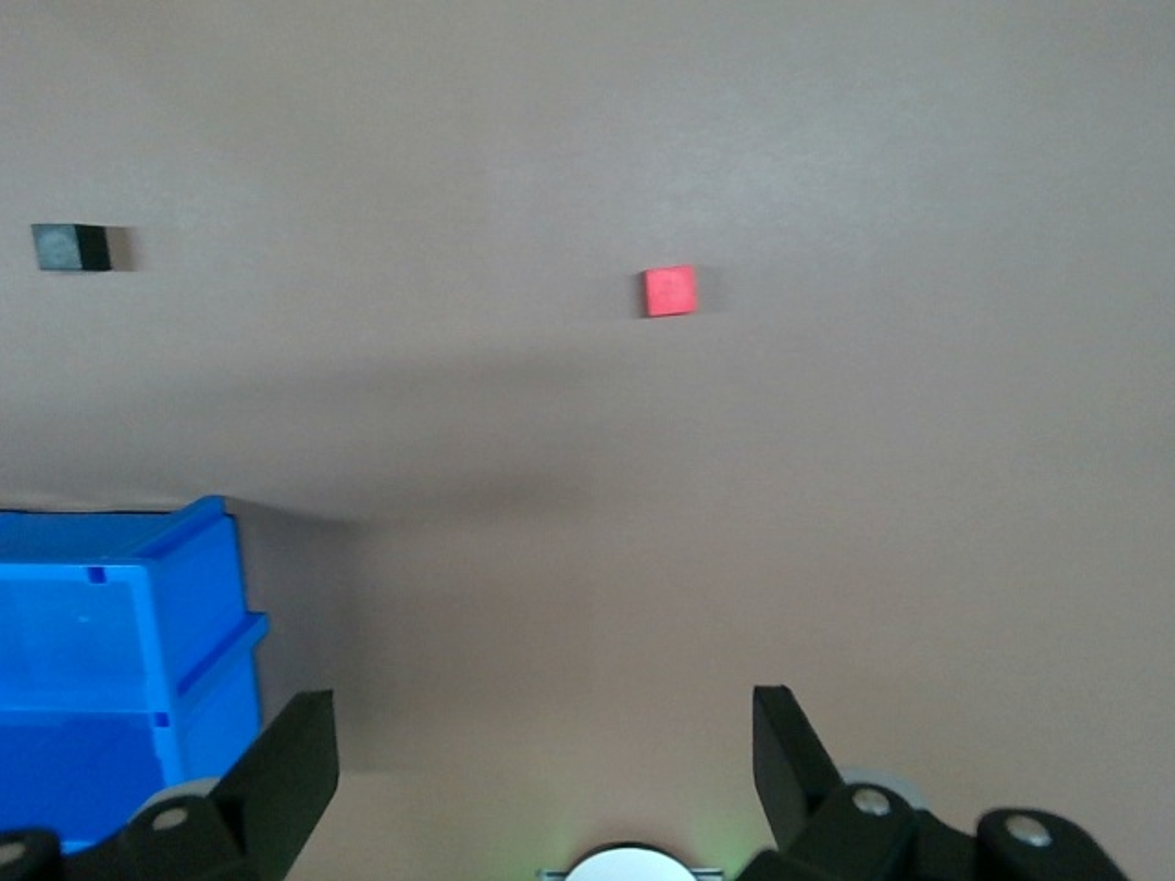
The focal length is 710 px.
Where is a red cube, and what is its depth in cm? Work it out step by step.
Pixel: (669, 290)
Endpoints: (645, 294), (694, 288)
Apparent span = √((694 − 645)² + (294 − 288)²) = 49 px
Physical span ≈ 3.8 cm
Depth = focal length × physical span ÷ apparent span = 710 × 3.8 ÷ 49 = 55.1 cm
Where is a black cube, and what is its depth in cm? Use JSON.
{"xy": [70, 246], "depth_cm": 55.2}
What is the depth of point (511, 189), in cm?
55.5
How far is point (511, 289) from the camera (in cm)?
57.5
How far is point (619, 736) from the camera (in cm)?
67.7
